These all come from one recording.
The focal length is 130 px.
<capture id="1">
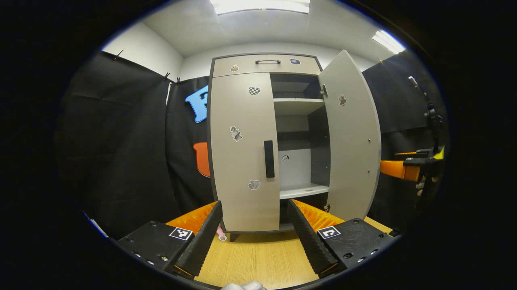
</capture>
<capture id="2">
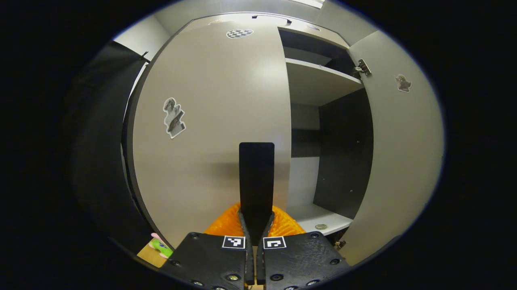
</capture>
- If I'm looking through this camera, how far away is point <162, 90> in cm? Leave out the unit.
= 15.2
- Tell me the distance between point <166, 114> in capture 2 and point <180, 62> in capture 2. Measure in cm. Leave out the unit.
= 11.6
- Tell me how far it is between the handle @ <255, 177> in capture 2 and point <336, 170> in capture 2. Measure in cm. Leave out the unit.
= 36.8
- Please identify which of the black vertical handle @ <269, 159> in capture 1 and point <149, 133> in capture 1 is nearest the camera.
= black vertical handle @ <269, 159> in capture 1
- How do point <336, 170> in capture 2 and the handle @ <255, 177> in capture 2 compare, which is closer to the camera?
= handle @ <255, 177> in capture 2
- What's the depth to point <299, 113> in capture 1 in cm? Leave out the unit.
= 70.8
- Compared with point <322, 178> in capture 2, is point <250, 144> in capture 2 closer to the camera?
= yes
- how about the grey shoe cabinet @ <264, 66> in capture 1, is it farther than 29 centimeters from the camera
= yes
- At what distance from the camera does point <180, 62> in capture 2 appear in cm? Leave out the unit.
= 15.4
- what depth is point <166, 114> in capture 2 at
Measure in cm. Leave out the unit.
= 15.6
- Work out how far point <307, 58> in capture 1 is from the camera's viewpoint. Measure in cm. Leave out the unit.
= 48.6
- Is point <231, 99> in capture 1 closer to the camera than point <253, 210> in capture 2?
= no
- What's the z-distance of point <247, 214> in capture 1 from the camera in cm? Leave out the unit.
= 50.4
